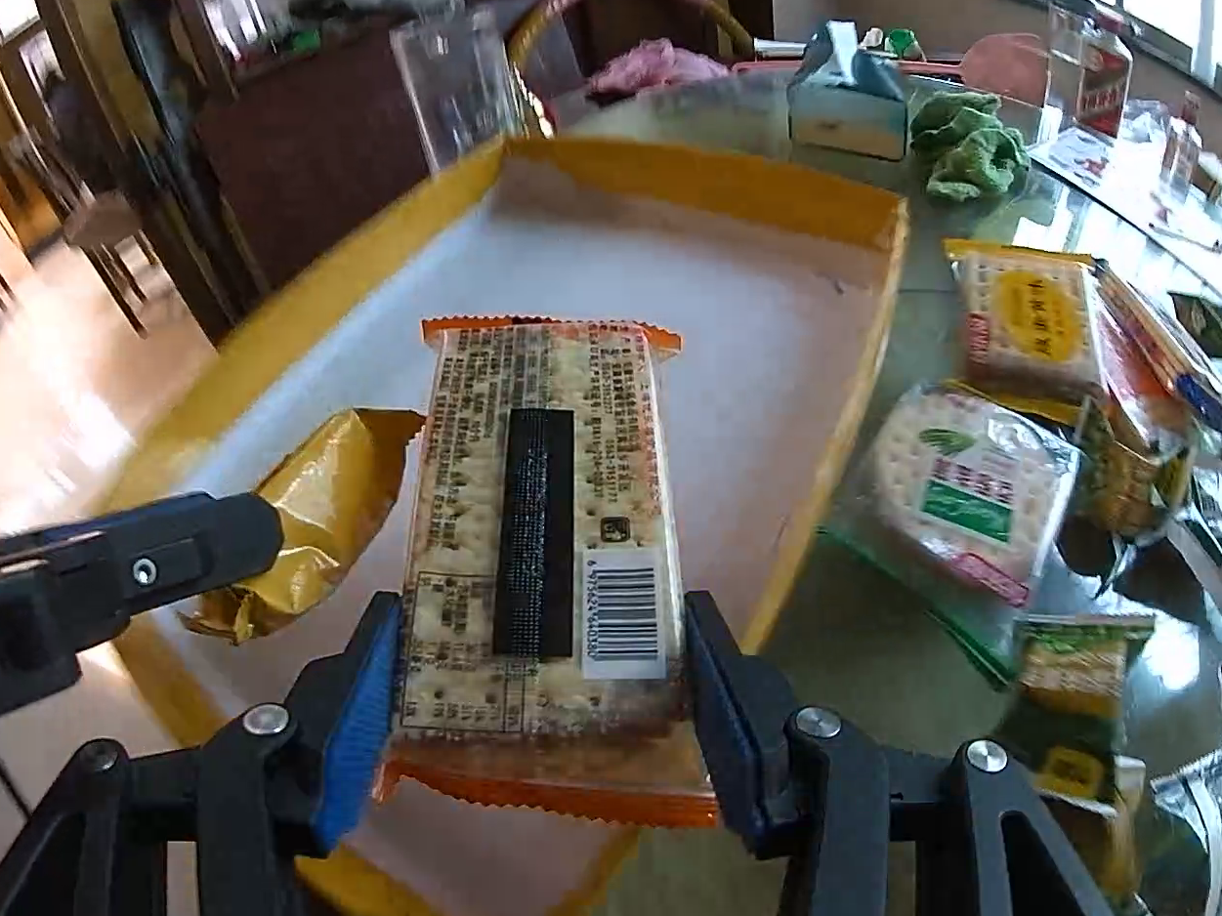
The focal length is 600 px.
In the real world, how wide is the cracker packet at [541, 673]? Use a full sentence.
The physical width of the cracker packet at [541, 673] comes out to 5.2 centimetres.
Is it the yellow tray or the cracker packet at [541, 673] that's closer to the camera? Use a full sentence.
Between the yellow tray and the cracker packet at [541, 673], the one that comes first in depth is the cracker packet.
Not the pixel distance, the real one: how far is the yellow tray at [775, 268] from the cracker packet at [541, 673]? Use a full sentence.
The direct distance between the yellow tray at [775, 268] and the cracker packet at [541, 673] works out to 22.4 centimetres.
